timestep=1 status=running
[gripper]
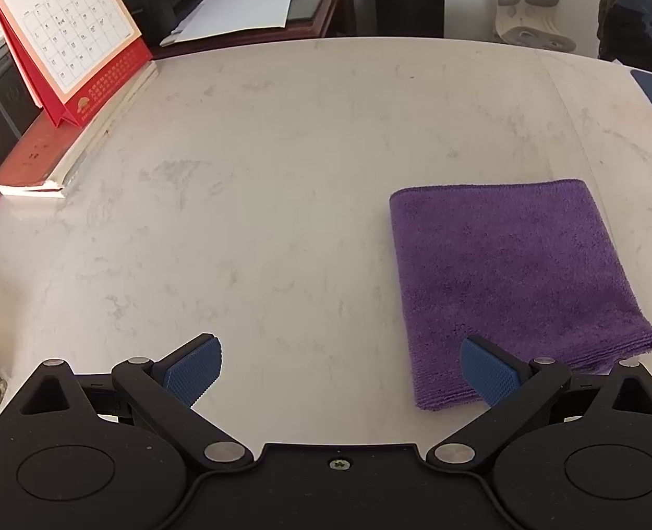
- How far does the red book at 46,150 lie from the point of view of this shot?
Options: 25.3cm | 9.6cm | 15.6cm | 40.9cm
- 40.9cm
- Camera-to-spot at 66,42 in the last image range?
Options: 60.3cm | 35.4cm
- 35.4cm
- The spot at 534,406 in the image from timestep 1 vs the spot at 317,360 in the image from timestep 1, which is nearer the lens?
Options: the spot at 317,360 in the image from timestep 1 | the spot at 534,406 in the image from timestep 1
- the spot at 534,406 in the image from timestep 1
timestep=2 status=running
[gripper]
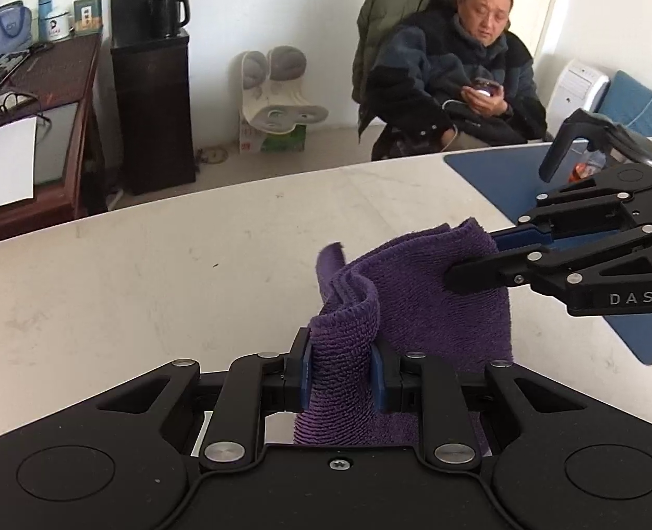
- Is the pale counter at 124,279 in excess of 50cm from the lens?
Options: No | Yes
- No
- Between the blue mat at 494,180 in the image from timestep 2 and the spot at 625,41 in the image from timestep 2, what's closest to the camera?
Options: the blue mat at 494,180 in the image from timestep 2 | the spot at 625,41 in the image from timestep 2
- the blue mat at 494,180 in the image from timestep 2
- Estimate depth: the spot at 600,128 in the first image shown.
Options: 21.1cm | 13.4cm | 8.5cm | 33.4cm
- 33.4cm
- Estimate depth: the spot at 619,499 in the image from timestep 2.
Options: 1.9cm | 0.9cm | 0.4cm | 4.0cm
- 4.0cm
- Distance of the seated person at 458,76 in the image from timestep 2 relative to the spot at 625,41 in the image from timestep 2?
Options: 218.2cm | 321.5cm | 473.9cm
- 218.2cm
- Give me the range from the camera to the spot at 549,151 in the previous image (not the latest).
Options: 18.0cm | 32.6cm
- 32.6cm
